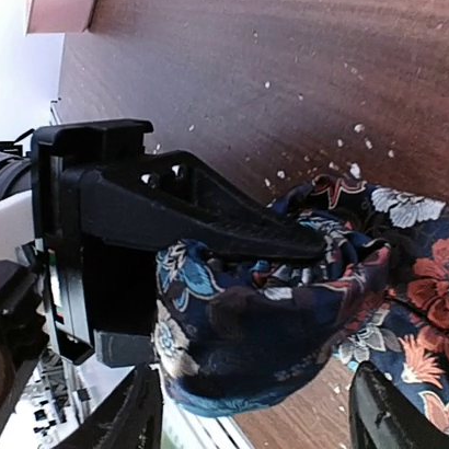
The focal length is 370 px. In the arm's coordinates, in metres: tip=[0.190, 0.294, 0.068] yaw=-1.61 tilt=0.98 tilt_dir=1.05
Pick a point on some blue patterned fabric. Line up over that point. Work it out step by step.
Blue patterned fabric: pixel (418, 278)
Going straight down, the gripper lands at: (253, 382)
Offset right in the image ≈ 0.020 m
Offset up in the image ≈ 0.024 m
Image right, in the arm's axes = (cos(yaw), sin(yaw)) = (cos(-1.61), sin(-1.61)) = (-0.039, -0.999)
Image up, in the arm's axes = (-sin(yaw), cos(yaw)) = (0.999, -0.039)
Move = offset right × image right + offset up × image up = 0.020 × (-0.039, -0.999) + 0.024 × (0.999, -0.039) = (0.023, -0.021) m
New position = tip + move = (0.190, 0.294) + (0.023, -0.021) = (0.213, 0.273) m
Length of the move = √(0.023² + (-0.021)²) = 0.031 m
Already lined up (within 0.02 m)? 0.031 ≥ 0.02, so no
